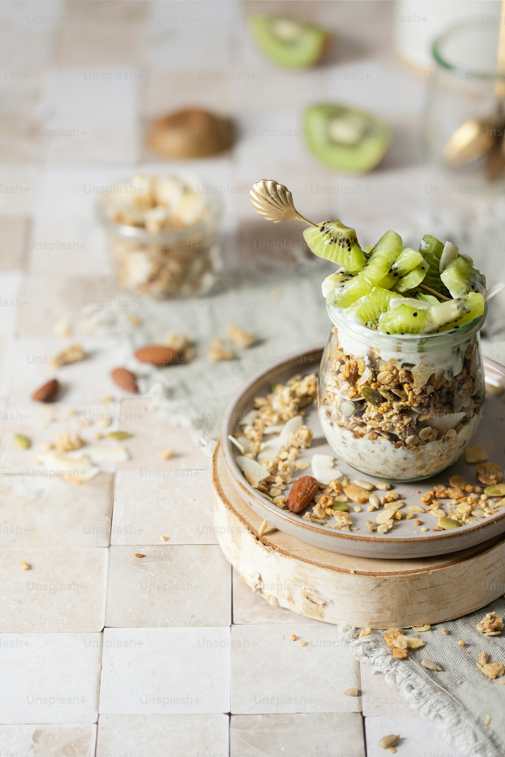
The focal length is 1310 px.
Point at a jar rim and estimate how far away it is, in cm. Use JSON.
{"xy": [405, 338], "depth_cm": 55.2}
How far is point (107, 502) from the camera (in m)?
0.672
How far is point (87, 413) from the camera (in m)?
0.730
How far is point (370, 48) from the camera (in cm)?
115.8
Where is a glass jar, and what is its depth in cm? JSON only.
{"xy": [400, 397], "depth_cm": 57.3}
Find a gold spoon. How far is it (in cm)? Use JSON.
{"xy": [285, 210], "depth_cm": 56.4}
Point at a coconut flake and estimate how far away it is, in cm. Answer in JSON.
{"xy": [280, 440], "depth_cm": 63.6}
